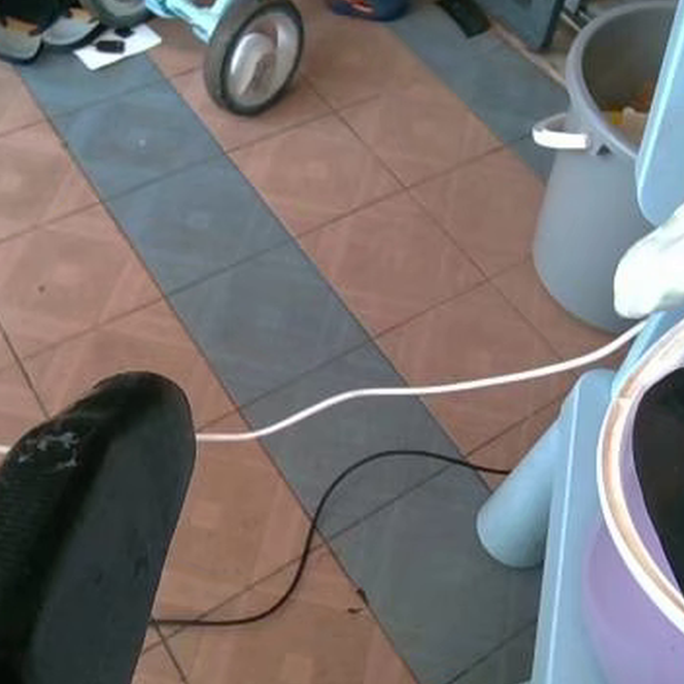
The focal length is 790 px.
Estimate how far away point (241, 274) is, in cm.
104.3
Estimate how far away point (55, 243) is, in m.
1.041
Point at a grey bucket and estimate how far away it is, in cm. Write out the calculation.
Pixel: (589, 222)
Edge pixels: (576, 315), (610, 12)
Apparent span = sqrt((610 - 576)**2 + (315 - 12)**2) = 305 px
True span ~ 36.4 cm
Depth = focal length * true span / apparent span = 790 * 36.4 / 305 = 94.3 cm
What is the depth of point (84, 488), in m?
0.068
